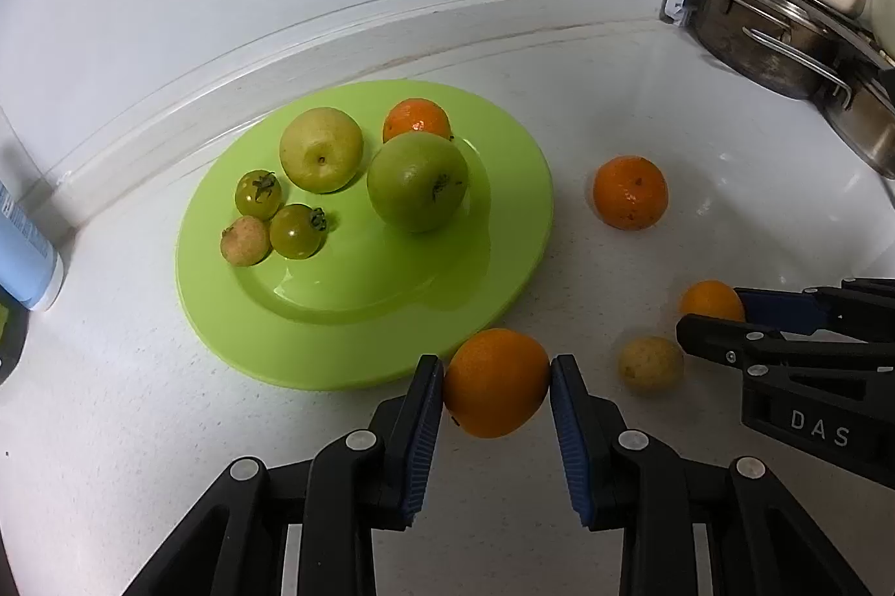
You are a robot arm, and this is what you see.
Of the green apple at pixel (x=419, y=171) and the round orange fruit at pixel (x=498, y=376), is the green apple the one that isn't nearer the camera? Yes
Is it false that the green apple is closer to the camera than the round orange fruit at pixel (x=498, y=376)? Yes
